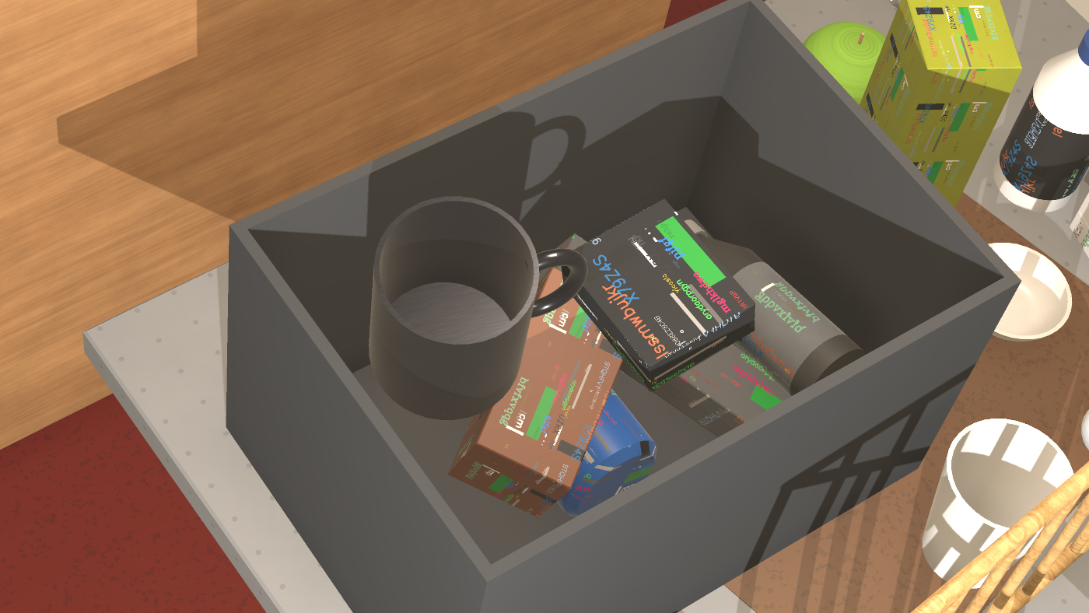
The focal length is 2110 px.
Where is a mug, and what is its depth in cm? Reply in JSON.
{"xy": [457, 295], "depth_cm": 126.3}
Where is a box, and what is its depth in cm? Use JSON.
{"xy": [661, 295], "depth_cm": 123.3}
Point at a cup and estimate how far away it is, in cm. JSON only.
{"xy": [992, 486], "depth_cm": 137.2}
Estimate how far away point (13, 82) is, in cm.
163.2
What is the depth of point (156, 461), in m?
2.039
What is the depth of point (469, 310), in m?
1.259
